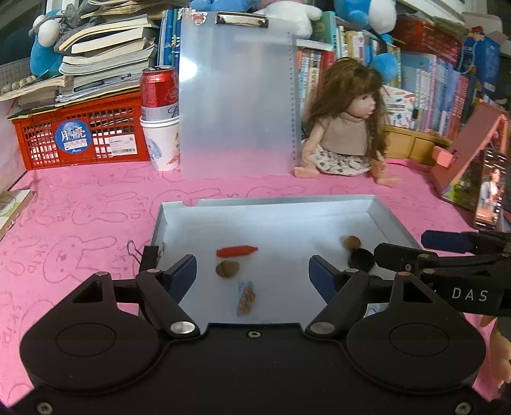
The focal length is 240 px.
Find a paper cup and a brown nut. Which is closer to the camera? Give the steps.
Paper cup: pixel (161, 145), depth ~ 38.4 cm
Brown nut: pixel (227, 269), depth ~ 23.1 cm
Depths: 23.1 < 38.4
Closer to the camera: brown nut
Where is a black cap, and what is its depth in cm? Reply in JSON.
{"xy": [361, 259], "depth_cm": 25.4}
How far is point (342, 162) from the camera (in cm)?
46.4
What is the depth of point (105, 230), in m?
0.27
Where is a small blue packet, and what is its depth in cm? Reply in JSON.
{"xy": [246, 298], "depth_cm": 20.6}
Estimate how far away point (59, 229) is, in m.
0.26
